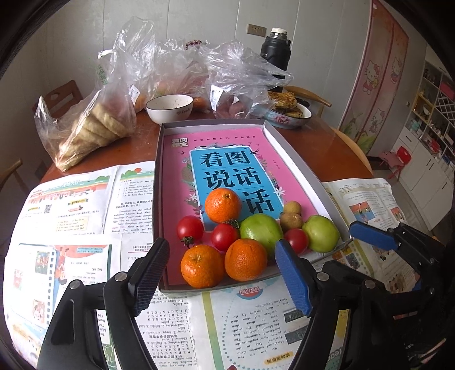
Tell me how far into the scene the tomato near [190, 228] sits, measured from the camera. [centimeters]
Approx. 17.5 cm
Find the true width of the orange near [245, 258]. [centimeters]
Approx. 3.6 cm
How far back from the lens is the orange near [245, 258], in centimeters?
Approx. 13.5 cm
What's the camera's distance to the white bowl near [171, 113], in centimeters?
Approx. 33.5 cm
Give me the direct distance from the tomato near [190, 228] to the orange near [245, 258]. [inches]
Approx. 2.7 in
